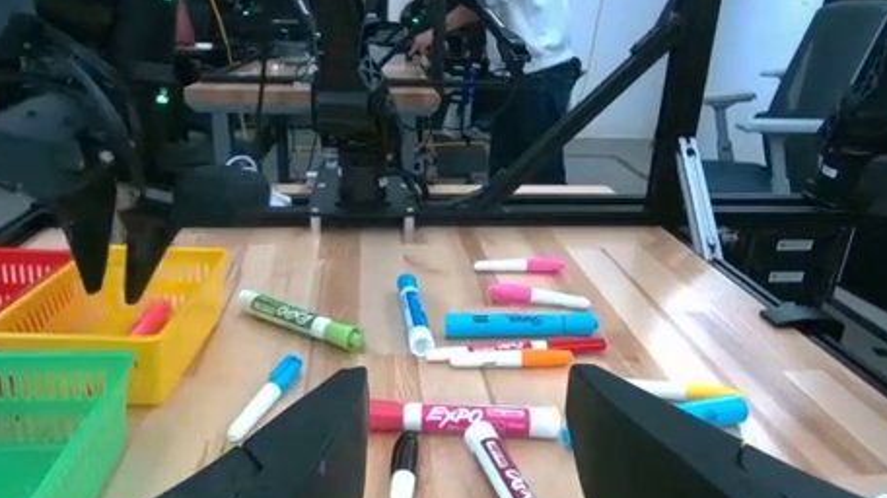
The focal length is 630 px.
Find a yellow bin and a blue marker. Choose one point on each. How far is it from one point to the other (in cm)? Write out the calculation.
Yellow bin: at (59, 320), depth ≈ 44.3 cm
Blue marker: at (465, 323), depth ≈ 49.2 cm
Difference across the image ≈ 29.1 cm
Depth difference = 49.2 - 44.3 = 4.9 cm
Straight-line distance = √(difference across the image² + depth difference²) = √(29.1² + 4.9²) = 29.5 cm
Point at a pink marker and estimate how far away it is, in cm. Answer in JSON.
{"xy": [543, 265], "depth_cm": 62.1}
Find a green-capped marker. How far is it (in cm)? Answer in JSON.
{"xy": [284, 314], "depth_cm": 49.7}
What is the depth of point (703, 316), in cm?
54.0
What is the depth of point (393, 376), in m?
0.443
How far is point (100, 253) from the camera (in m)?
0.414
